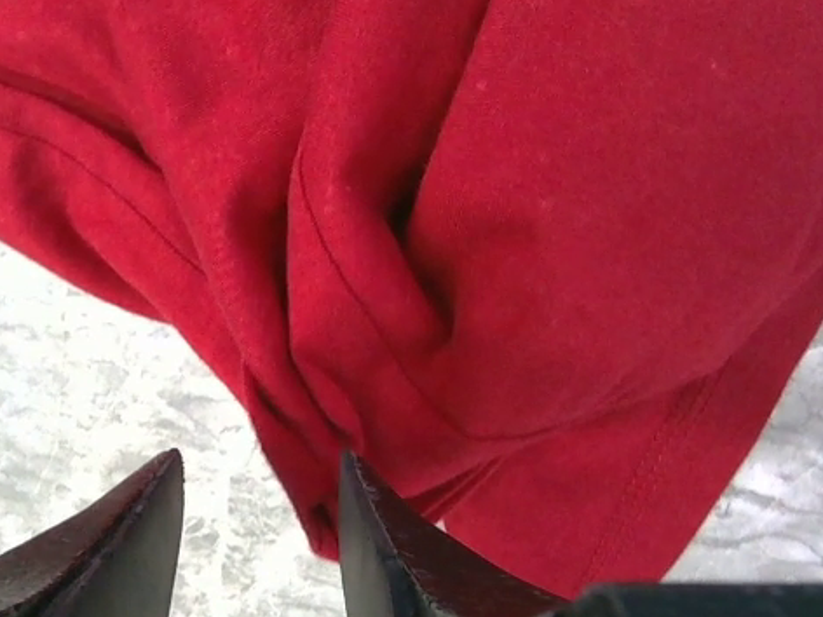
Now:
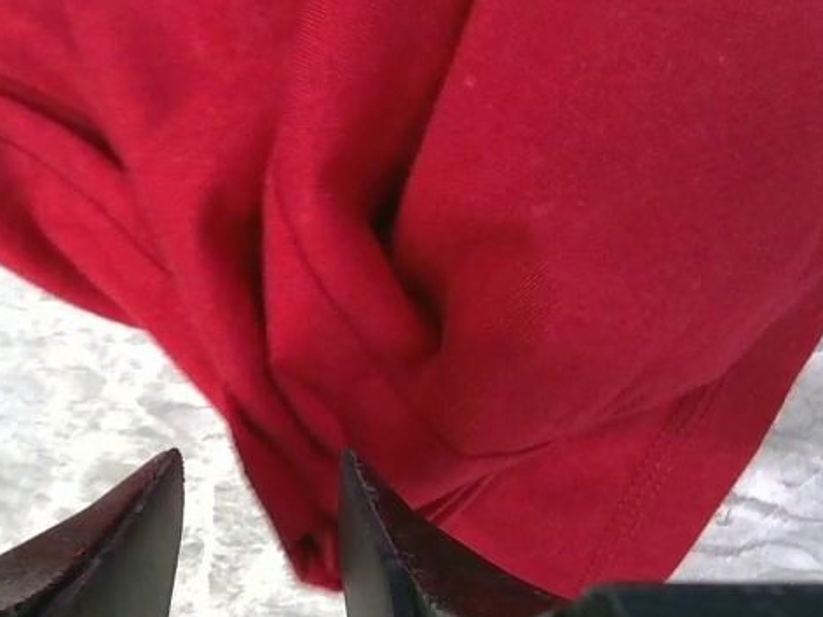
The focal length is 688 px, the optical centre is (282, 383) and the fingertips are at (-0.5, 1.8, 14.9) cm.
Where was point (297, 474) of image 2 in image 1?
[316, 457]
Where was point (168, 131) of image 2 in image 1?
[199, 131]
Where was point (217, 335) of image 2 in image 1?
[241, 321]
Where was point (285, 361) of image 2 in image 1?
[306, 347]
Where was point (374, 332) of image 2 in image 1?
[389, 320]
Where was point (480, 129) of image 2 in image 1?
[490, 129]
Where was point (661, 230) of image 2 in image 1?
[659, 225]
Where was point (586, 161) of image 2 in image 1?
[589, 158]
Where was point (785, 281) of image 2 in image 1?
[778, 275]
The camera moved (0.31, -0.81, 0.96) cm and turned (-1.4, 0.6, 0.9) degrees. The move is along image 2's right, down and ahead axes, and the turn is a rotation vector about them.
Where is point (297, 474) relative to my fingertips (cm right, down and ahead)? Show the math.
In image 1: (316, 457)
Lens distortion: small
Corrected for the turn = (316, 457) rotated by (1.4, -0.6, -0.9) degrees = (310, 440)
Disparity in y = 440 − 474 = -34 px
Pixels from centre = 440 − 383 = 57 px
Depth = (focal length × move down − pixels from centre × move ahead) ÷ disparity = (688 × (-0.81) − 57 × 0.96) ÷ (-34) = (-557.28 − 54.72) ÷ (-34) = -612 ÷ (-34) = 18.0 cm
Right of the camera = (x − centre x) × depth ÷ focal length = (297 − 282) × 18.0 ÷ 688 = 0.4 cm
Down from the camera = (y − centre y) × depth ÷ focal length = (474 − 383) × 18.0 ÷ 688 = 2.4 cm
From the fingertips = (right, down, depth) − fingertips = (0.4, 2.4, 18.0) − (-0.5, 1.8, 14.9) = (0.9, 0.6, 3.1) cm
Is that point where the fingertips would close? no
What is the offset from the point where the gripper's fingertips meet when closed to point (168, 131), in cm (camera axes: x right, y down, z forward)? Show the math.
In image 1: (199, 131)
Lens distortion: small
Corrected for the turn = (199, 131) rotated by (1.4, -0.6, -0.9) degrees = (187, 113)
Disparity in x = 187 − 168 = 19 px
Pixels from centre = 187 − 282 = -95 px
Depth = (focal length × move right − pixels from centre × move ahead) ÷ disparity = (688 × 0.31 − (-95) × 0.96) ÷ 19 = (213.28 − (-91.2)) ÷ 19 = 304.48 ÷ 19 = 16.0 cm
Right of the camera = (x − centre x) × depth ÷ focal length = (168 − 282) × 16.0 ÷ 688 = -2.7 cm
Down from the camera = (y − centre y) × depth ÷ focal length = (131 − 383) × 16.0 ÷ 688 = -5.9 cm
From the fingertips = (right, down, depth) − fingertips = (-2.7, -5.9, 16.0) − (-0.5, 1.8, 14.9) = (-2.2, -7.7, 1.1) cm
Is that point where the fingertips would close? no
